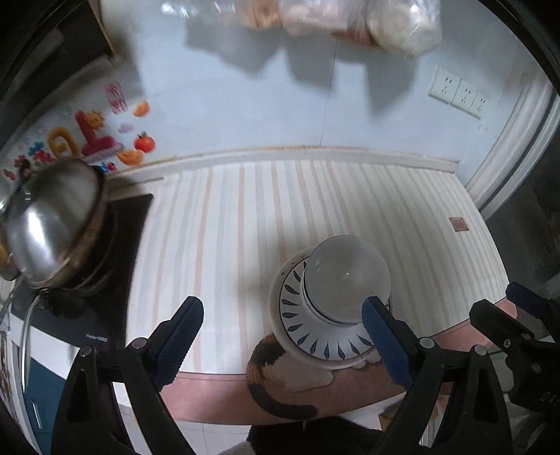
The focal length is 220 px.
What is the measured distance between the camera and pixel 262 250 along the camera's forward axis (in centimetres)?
39.8

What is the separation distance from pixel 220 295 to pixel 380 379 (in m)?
0.32

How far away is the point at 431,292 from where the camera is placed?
354mm

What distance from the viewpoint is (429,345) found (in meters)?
0.06

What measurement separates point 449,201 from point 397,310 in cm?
40.9

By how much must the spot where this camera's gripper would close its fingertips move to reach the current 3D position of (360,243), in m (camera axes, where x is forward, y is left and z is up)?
(0.139, -0.106, 0.024)

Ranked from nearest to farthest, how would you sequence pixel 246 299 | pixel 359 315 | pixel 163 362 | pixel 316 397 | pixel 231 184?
pixel 163 362, pixel 359 315, pixel 316 397, pixel 246 299, pixel 231 184

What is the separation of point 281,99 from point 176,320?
443 mm

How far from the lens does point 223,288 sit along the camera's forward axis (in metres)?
0.36

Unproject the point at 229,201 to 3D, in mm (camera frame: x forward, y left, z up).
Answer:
(455, 112, 76)

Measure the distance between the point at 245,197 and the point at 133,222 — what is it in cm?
28.4

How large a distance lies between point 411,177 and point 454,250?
24.8 centimetres

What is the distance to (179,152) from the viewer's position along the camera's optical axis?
46.6 cm

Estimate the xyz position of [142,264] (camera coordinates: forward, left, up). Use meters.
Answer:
(0.369, 0.284, -0.060)

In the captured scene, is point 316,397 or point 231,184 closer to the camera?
point 316,397

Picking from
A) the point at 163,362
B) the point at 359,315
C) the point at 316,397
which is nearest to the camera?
the point at 163,362

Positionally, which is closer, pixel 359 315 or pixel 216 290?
pixel 359 315

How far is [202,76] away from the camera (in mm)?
309

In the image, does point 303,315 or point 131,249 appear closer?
point 303,315

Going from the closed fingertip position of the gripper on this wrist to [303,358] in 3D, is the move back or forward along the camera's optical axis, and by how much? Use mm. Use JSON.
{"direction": "forward", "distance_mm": 129}

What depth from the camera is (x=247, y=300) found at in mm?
348

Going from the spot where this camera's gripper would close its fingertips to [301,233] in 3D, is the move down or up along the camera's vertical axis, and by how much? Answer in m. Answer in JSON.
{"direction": "up", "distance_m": 0.039}

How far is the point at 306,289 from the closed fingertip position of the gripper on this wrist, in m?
0.12

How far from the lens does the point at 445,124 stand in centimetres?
41.2

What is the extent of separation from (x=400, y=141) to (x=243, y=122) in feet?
1.40

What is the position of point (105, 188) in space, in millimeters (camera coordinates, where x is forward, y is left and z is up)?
(295, 333, 90)

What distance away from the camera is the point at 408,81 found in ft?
1.06
